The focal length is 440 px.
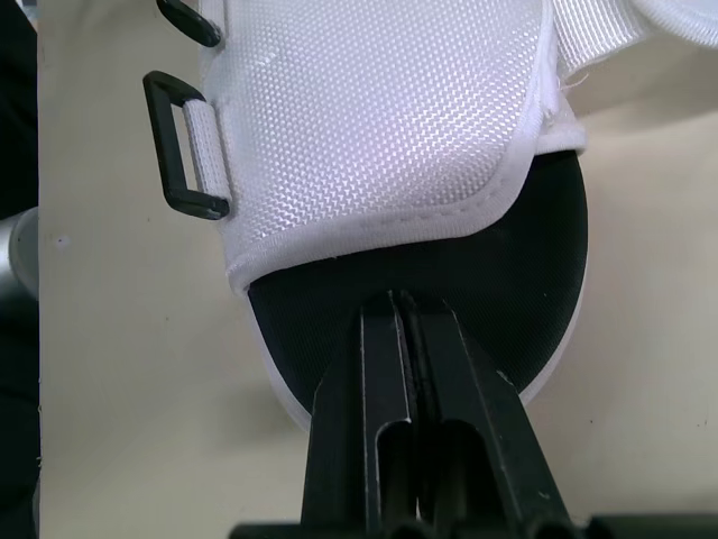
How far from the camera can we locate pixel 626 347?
10.6cm

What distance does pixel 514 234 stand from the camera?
3.89 inches

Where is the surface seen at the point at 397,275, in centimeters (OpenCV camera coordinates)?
(0.9, 0.1, 9.8)

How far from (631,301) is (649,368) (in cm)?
1.7

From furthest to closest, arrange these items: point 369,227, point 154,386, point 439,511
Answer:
point 154,386, point 369,227, point 439,511

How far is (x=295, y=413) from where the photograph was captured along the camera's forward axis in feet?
0.33

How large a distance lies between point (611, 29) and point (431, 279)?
7.2 centimetres

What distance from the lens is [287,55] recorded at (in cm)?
10.6

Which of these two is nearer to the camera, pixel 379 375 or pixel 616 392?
pixel 379 375

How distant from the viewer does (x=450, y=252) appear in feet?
0.32

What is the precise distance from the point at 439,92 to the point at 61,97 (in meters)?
0.15

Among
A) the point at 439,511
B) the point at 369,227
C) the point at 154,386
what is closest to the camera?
the point at 439,511

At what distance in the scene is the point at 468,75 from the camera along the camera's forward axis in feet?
0.31

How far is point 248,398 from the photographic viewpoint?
115 mm

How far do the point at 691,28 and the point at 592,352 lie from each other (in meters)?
0.07

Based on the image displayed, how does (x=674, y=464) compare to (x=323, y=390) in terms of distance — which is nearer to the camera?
(x=323, y=390)

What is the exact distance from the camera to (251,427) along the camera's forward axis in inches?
4.38

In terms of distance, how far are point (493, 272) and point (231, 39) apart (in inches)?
3.49

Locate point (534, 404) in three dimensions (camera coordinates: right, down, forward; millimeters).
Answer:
(42, 32, 104)

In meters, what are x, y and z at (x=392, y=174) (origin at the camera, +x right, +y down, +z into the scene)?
(0.007, -0.020, 0.091)

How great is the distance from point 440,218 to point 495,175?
14 mm

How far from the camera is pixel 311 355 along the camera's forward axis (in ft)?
0.32
